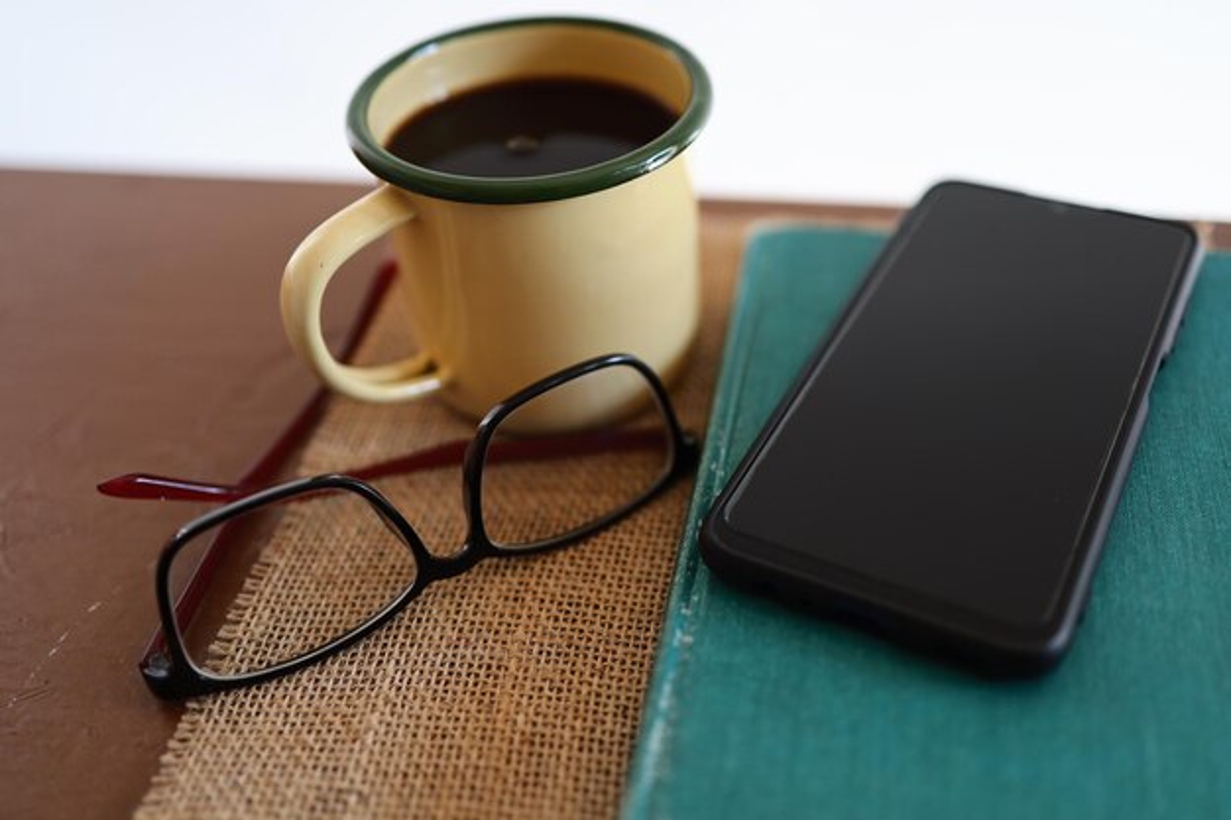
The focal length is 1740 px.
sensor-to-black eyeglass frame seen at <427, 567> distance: 39.0 centimetres
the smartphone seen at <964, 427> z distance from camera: 38.6 centimetres
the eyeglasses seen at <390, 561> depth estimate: 40.4 centimetres
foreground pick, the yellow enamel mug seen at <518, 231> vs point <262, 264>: the yellow enamel mug seen at <518, 231>
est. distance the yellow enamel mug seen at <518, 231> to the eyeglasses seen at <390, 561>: 8.2 centimetres
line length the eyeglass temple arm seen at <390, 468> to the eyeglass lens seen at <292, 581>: 3.9 centimetres
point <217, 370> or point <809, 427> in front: point <809, 427>
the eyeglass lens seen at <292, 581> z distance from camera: 40.0 centimetres
